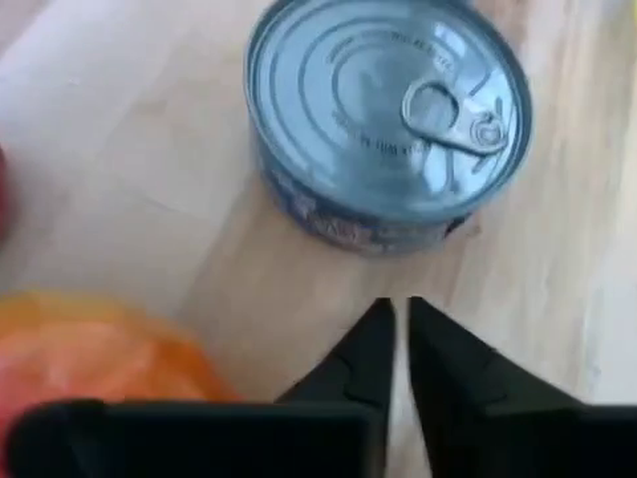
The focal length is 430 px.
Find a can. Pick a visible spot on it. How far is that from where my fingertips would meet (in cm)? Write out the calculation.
Where the fingertips would meet: pixel (402, 315), depth ~ 10.9 cm
Can: pixel (390, 122), depth ~ 10.8 cm
Forward = object depth - fingertip depth = 10.8 - 10.9 = -0.1 cm
Right of the fingertips ~ -0.3 cm
Down from the fingertips ~ -4.8 cm
Total distance = sqrt(forward**2 + right**2 + down**2) = sqrt((-0.1)**2 + (-0.3)**2 + (-4.8)**2) = 4.8 cm
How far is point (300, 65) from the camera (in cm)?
10.8
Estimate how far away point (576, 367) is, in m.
0.141
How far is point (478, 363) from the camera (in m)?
0.070
